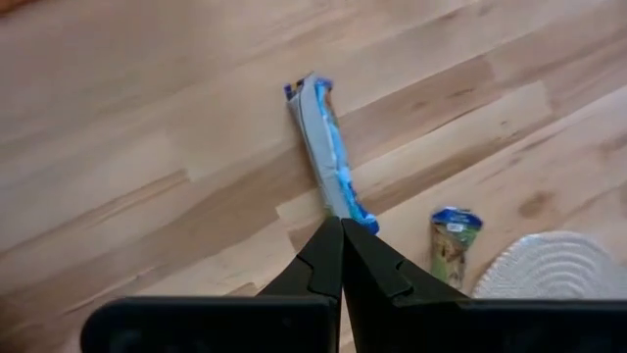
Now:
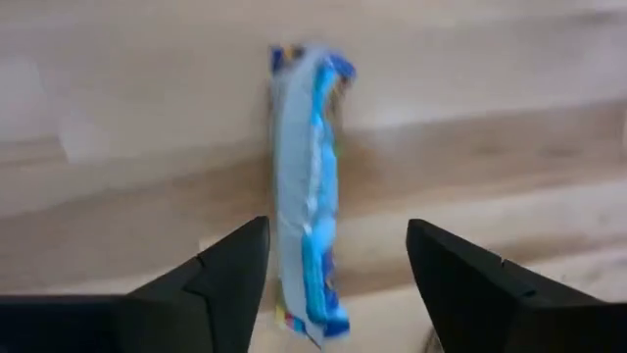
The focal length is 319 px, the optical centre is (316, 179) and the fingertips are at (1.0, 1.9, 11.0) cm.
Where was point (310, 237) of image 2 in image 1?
[339, 176]
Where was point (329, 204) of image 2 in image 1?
[342, 157]
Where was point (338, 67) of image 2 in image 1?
[324, 82]
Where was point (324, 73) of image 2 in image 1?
[318, 87]
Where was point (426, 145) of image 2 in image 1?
[383, 112]
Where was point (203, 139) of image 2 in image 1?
[261, 146]
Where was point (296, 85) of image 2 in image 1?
[306, 98]
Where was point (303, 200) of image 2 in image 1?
[328, 155]
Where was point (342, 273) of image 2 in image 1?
[363, 201]
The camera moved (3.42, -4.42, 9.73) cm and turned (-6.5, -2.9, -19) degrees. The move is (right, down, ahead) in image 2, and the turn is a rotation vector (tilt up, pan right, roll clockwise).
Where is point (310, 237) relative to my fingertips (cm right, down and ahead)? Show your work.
Same point in image 1: (339, 176)
Lens distortion: small
With the camera's turn undone = (339, 176) rotated by (6.5, 2.9, 19) degrees = (361, 151)
Shift in y = 151 − 237 = -86 px
Pixels from centre = 151 − 179 = -28 px
Depth = (focal length × move down − pixels from centre × move ahead) ÷ shift = (319 × (-4.42) − (-28) × 9.73) ÷ (-86) = (-1409.98 − (-272.44)) ÷ (-86) = -1137.54 ÷ (-86) = 13.2 cm
Right of the camera = (x − centre x) × depth ÷ focal length = (310 − 316) × 13.2 ÷ 319 = -0.2 cm
Down from the camera = (y − centre y) × depth ÷ focal length = (237 − 179) × 13.2 ÷ 319 = 2.4 cm
From the fingertips = (right, down, depth) − fingertips = (-0.2, 2.4, 13.2) − (1.0, 1.9, 11.0) = (-1.2, 0.5, 2.2) cm
Would closing now pinch that exact spot? no
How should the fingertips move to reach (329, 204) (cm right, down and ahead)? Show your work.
Same point in image 1: (342, 157)
Lens distortion: small
With the camera's turn undone = (342, 157) rotated by (6.5, 2.9, 19) degrees = (370, 133)
Shift in y = 133 − 204 = -71 px
Pixels from centre = 133 − 179 = -46 px
Depth = (focal length × move down − pixels from centre × move ahead) ÷ shift = (319 × (-4.42) − (-46) × 9.73) ÷ (-71) = (-1409.98 − (-447.58)) ÷ (-71) = -962.4 ÷ (-71) = 13.6 cm
Right of the camera = (x − centre x) × depth ÷ focal length = (329 − 316) × 13.6 ÷ 319 = 0.6 cm
Down from the camera = (y − centre y) × depth ÷ focal length = (204 − 179) × 13.6 ÷ 319 = 1.1 cm
From the fingertips = (right, down, depth) − fingertips = (0.6, 1.1, 13.6) − (1.0, 1.9, 11.0) = (-0.4, -0.8, 2.6) cm
Would closing now pinch that exact spot? no
